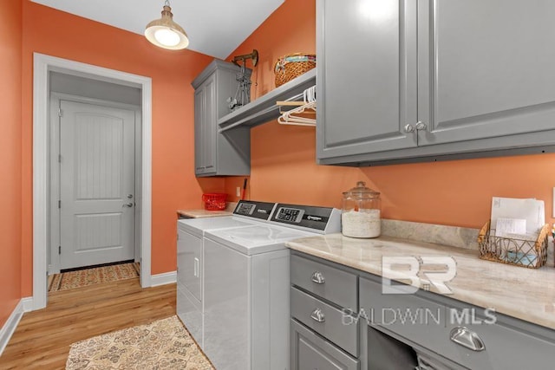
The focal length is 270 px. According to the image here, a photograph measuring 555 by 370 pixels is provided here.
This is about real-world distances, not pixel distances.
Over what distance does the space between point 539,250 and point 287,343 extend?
1144 mm

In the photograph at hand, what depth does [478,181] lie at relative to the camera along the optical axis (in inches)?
46.3

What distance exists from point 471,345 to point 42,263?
10.5ft

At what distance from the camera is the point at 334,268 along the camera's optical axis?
3.67 feet

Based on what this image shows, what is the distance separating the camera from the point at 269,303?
134 cm

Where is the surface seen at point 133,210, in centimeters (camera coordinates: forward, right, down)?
(410, -223, 39)

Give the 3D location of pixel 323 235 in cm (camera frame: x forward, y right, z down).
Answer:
(160, 28, 30)

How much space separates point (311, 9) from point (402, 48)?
1293 millimetres

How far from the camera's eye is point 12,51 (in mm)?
2133

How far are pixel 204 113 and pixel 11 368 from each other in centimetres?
255

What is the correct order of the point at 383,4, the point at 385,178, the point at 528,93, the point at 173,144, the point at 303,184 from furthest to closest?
the point at 173,144
the point at 303,184
the point at 385,178
the point at 383,4
the point at 528,93

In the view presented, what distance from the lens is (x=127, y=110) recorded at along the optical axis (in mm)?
4023

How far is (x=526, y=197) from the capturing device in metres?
1.04

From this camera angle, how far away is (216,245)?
5.31 feet

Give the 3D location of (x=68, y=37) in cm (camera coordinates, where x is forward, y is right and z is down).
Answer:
(259, -204, -143)

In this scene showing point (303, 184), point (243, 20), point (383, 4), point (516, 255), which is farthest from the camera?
point (243, 20)

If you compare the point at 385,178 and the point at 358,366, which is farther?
the point at 385,178

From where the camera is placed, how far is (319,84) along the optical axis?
1498 millimetres

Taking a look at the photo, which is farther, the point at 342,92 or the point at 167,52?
the point at 167,52

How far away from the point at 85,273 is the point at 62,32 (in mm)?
2872

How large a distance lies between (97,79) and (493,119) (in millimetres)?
3364

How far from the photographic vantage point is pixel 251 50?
2.89 meters

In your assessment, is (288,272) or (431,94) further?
(288,272)
